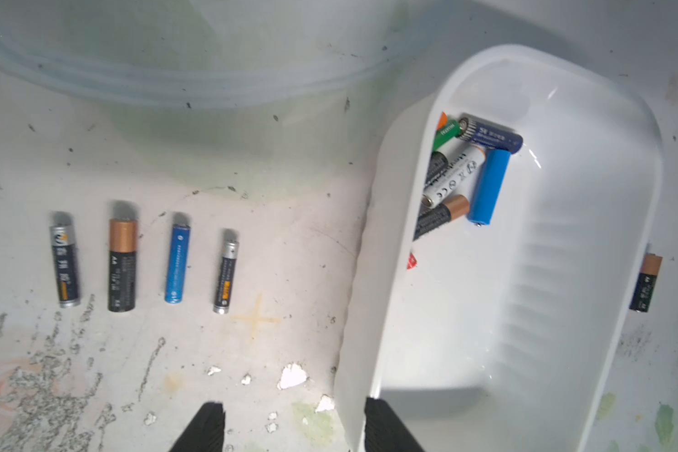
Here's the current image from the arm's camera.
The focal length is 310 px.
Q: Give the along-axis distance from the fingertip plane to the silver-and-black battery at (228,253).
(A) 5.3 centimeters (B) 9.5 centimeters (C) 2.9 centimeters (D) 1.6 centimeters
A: (B)
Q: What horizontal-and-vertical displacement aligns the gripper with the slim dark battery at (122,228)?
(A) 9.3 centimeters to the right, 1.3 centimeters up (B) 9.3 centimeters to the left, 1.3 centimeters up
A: (B)
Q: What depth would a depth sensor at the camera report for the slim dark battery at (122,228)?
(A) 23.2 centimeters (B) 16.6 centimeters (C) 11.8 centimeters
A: (B)
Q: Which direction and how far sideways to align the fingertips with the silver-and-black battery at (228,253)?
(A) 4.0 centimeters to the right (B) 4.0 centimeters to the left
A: (B)
